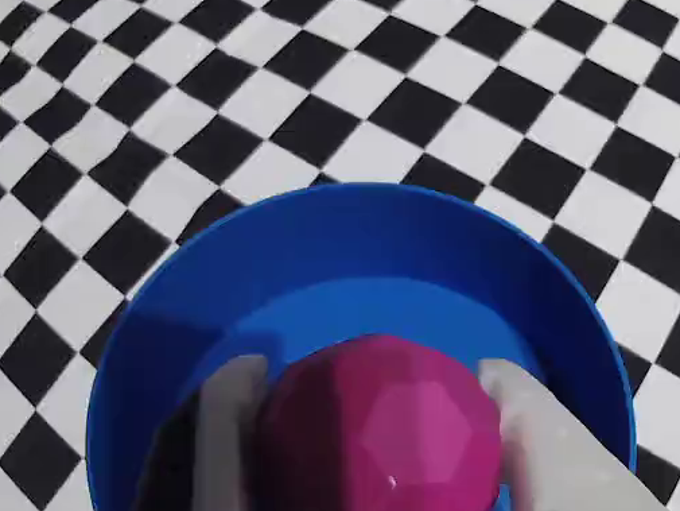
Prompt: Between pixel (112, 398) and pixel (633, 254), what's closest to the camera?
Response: pixel (112, 398)

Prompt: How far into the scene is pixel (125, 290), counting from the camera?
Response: 19.4 centimeters

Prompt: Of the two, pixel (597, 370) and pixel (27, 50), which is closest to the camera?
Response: pixel (597, 370)

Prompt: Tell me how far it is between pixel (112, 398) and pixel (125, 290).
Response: 6.0 centimeters

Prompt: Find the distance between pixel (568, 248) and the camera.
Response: 18.4 centimeters

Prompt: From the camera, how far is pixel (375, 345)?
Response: 9.9 centimeters

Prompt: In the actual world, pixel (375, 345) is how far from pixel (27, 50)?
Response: 21.9 centimeters

